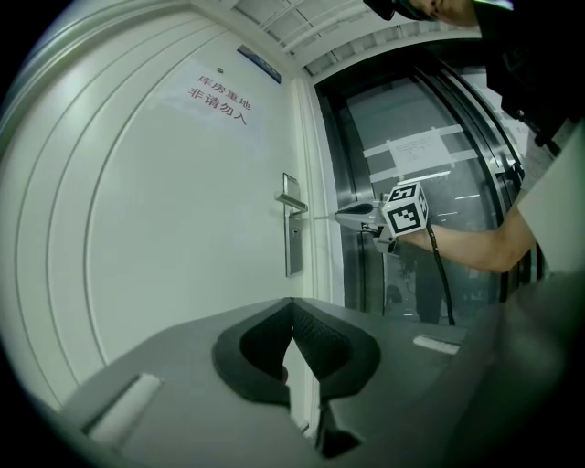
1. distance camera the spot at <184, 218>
20.6 centimetres
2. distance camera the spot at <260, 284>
31.6 centimetres
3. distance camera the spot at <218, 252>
25.0 centimetres
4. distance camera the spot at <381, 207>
26.4 centimetres
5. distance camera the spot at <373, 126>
67.1 centimetres
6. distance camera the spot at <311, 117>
56.7 centimetres
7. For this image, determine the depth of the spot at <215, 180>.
25.5 centimetres
